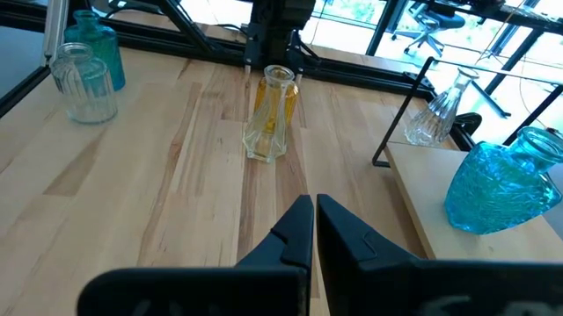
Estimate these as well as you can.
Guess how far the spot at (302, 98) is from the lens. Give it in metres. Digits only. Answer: 0.557
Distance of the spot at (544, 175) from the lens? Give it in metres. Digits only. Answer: 0.279
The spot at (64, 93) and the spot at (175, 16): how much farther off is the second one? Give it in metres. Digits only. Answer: 0.163
